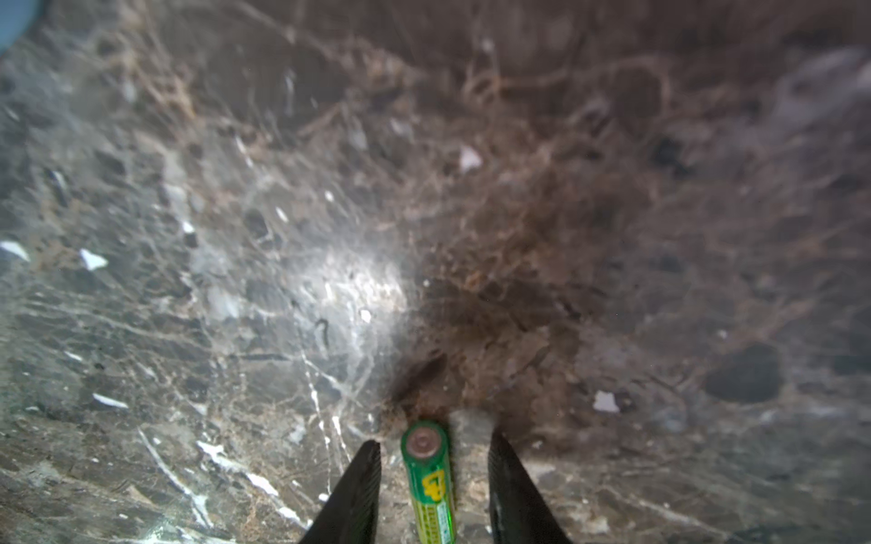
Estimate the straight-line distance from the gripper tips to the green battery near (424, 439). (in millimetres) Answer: 8
